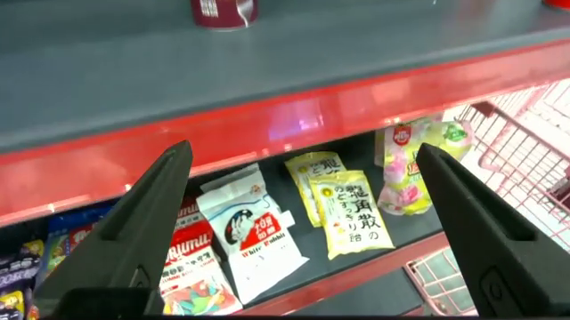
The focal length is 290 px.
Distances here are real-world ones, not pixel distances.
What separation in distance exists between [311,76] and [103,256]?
0.582 feet

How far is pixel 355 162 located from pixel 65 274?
2.199 feet

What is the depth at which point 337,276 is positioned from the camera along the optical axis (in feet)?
1.772

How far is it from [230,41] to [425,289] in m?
1.007

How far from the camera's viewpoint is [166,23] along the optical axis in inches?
11.67

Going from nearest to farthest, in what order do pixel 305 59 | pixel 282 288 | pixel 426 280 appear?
pixel 305 59
pixel 282 288
pixel 426 280

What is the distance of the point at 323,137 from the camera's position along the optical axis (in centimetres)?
22.4

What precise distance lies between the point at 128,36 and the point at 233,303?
1.384 feet

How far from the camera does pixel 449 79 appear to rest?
0.778 ft

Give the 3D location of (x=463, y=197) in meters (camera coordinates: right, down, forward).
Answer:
(0.059, 0.011, 0.096)

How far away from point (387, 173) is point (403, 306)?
0.533 meters

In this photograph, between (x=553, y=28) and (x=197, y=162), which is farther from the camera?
(x=553, y=28)

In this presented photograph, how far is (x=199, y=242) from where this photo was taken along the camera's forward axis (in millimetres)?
516

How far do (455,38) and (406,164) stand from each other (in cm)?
31.3

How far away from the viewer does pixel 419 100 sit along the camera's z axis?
23.7 cm

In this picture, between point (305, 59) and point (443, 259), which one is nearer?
point (305, 59)

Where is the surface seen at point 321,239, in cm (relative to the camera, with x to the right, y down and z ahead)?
(7.3, 14.6, 57.5)

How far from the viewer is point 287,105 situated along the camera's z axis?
204 millimetres

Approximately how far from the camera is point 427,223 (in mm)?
606

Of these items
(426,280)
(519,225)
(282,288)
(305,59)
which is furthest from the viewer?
(426,280)

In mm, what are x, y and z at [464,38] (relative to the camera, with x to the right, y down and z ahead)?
(159, -112, 256)

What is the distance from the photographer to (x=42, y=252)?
20.78 inches

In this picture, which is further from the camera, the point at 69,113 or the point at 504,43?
the point at 504,43
